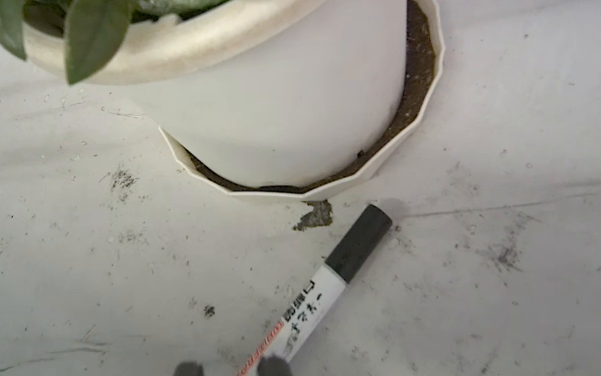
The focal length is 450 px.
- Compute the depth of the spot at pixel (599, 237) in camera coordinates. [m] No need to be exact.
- Around 0.21 meters.
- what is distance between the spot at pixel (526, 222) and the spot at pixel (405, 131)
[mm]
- Around 61 millimeters.
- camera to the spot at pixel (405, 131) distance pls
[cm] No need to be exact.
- Around 22 centimeters.
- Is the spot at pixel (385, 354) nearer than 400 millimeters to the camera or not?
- Yes.
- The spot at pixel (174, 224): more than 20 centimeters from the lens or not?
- Yes.
